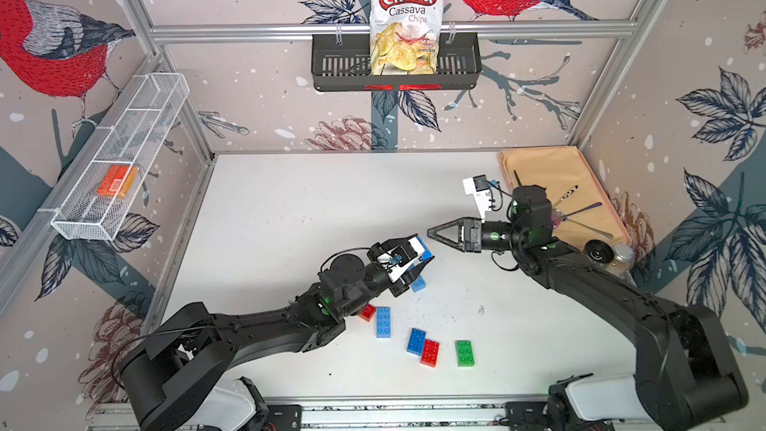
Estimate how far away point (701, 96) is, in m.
0.782
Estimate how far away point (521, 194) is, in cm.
68.7
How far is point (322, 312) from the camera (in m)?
0.643
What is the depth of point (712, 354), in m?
0.438
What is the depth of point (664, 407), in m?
0.437
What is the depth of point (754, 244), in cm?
68.5
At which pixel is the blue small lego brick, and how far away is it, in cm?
(417, 338), 84.1 cm
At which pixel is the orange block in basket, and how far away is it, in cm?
(116, 182), 72.2 cm
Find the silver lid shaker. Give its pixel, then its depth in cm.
(623, 253), 86.8 cm
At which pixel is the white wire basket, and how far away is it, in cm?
(92, 198), 71.9 cm
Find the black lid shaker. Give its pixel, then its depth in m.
(597, 250), 0.868 m
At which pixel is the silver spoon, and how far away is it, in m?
(559, 214), 1.056 m
